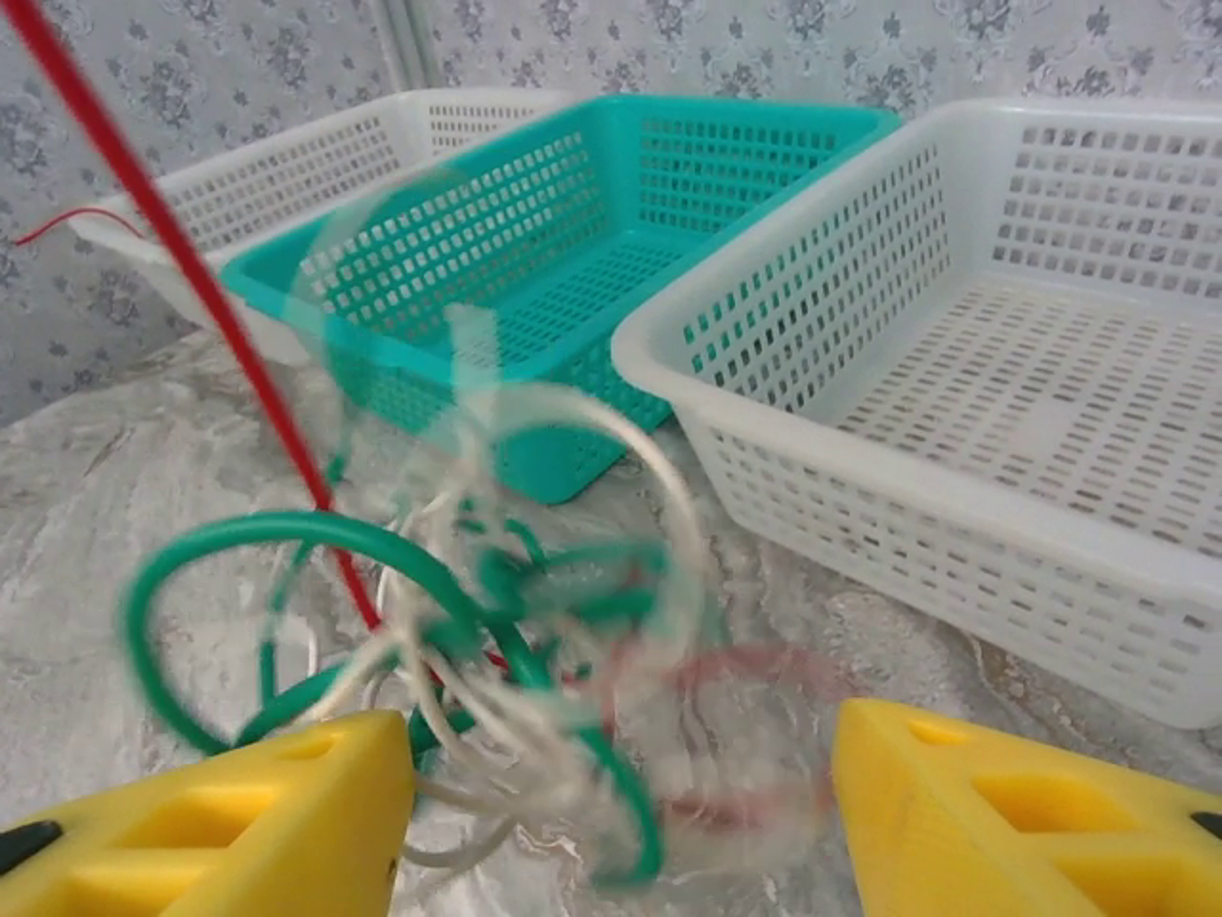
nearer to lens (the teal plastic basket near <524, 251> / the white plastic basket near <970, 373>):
the white plastic basket
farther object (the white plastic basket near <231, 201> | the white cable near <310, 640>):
the white plastic basket
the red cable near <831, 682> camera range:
0.281 metres
